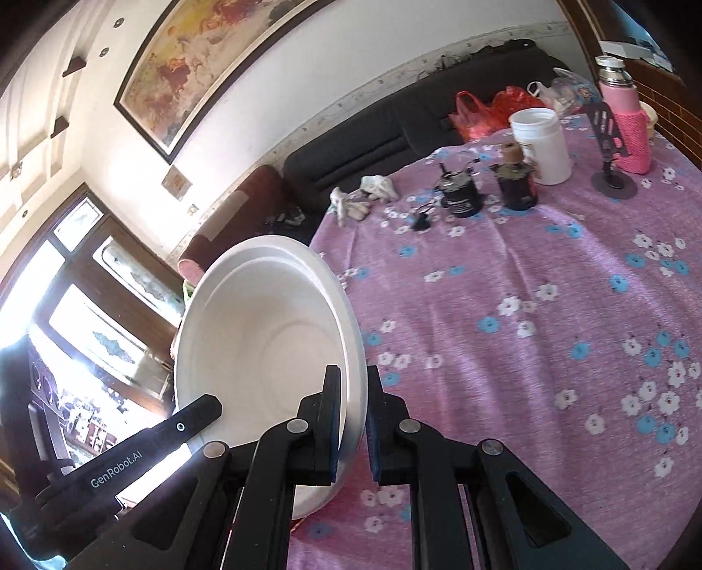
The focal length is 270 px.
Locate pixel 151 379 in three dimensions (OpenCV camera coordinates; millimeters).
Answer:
(-2190, 866, 2363)

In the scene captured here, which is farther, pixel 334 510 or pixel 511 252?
pixel 511 252

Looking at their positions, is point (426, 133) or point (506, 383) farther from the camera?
point (426, 133)

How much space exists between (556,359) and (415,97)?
55.56 inches

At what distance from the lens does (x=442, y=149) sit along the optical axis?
534 millimetres

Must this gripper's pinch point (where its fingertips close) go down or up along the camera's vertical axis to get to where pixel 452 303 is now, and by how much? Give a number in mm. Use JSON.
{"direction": "up", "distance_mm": 36}

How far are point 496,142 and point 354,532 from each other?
0.686m

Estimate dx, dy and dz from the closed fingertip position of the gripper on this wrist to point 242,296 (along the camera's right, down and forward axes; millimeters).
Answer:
(-70, -41, 42)

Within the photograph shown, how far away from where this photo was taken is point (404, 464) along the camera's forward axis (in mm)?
64

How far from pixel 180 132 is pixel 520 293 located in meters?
2.392

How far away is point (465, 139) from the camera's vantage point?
0.916 meters

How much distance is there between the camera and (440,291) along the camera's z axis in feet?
1.055

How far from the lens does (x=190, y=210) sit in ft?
7.235

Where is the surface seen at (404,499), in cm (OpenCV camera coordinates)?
(5.3, 17.9, 19.4)

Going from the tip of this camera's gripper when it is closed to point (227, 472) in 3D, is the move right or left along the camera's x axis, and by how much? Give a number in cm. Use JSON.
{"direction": "left", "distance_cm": 3.5}

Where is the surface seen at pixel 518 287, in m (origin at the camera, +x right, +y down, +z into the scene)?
(0.189, -0.017, 0.252)

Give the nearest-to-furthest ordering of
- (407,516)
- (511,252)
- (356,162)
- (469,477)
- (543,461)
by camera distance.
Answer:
(469,477), (543,461), (407,516), (511,252), (356,162)

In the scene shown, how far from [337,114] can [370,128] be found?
0.323m

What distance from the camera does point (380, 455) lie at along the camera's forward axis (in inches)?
2.63

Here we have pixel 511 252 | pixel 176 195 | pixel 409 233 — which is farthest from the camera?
pixel 176 195

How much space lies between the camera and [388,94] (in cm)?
121.1

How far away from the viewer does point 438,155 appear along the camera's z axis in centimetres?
53.7

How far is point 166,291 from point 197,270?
6.991 ft

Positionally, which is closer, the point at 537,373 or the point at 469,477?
the point at 469,477

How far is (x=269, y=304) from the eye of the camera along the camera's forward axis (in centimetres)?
17.0

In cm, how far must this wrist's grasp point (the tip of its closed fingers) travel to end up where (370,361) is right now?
20.1

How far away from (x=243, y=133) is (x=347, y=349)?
6.694 feet
